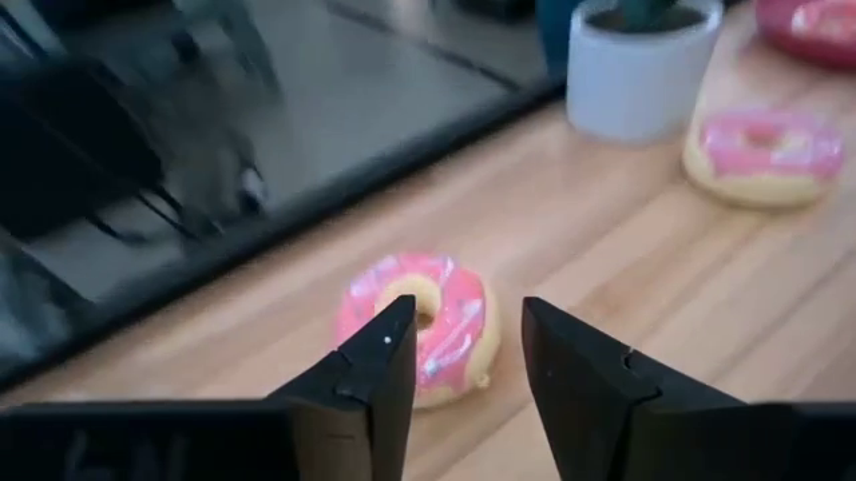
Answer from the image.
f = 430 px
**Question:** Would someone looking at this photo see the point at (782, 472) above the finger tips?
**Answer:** no

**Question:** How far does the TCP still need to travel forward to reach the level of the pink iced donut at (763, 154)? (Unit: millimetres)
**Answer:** 155 millimetres

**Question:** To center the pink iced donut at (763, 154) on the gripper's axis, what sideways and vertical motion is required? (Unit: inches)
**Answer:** 7.1 inches to the right; 0.8 inches up

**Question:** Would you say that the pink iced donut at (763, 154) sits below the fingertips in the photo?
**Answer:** no

